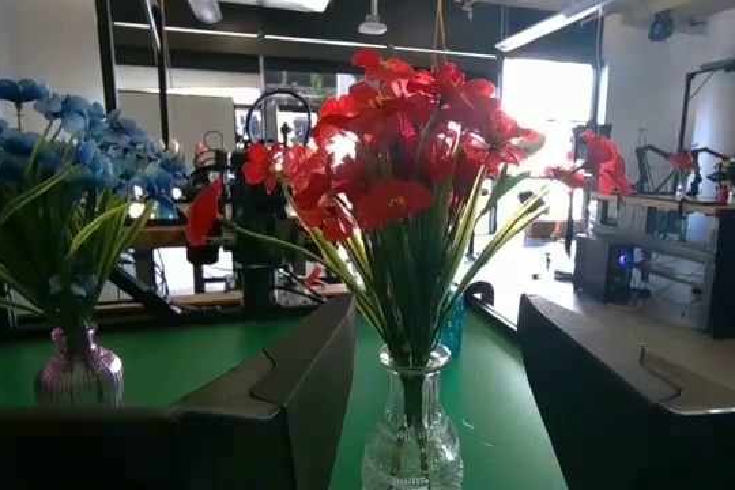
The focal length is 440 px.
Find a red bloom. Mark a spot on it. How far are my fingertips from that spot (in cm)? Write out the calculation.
Where the fingertips would meet: pixel (448, 316), depth ≈ 10.9 cm
Red bloom: pixel (398, 198), depth ≈ 22.6 cm
Forward = object depth − fingertip depth = 22.6 − 10.9 = 11.7 cm
Right of the fingertips ≈ -1.4 cm
Down from the fingertips ≈ -4.0 cm
Straight-line distance = √(forward² + right² + down²) = √(11.7² + (-1.4)² + (-4.0)²) = 12.4 cm
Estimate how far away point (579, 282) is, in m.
3.804
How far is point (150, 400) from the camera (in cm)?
47.0
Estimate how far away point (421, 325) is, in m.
0.272
